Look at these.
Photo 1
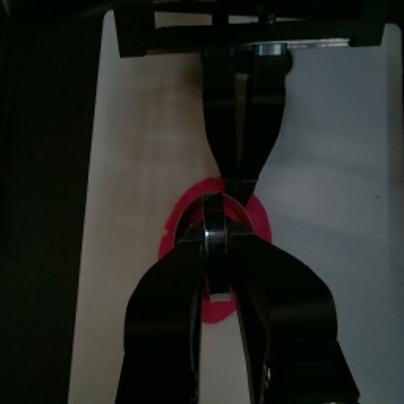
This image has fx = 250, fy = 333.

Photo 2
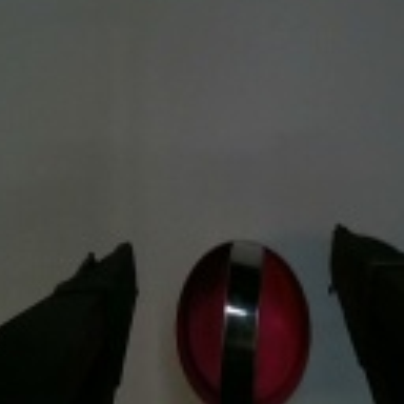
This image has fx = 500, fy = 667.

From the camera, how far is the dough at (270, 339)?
8.4 inches

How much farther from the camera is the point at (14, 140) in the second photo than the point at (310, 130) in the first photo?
1.3 inches

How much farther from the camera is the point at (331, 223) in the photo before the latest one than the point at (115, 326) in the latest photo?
3.4 inches

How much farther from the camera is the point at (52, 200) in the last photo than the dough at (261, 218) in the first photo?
1.8 inches

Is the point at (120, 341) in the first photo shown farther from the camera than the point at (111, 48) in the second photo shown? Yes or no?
no

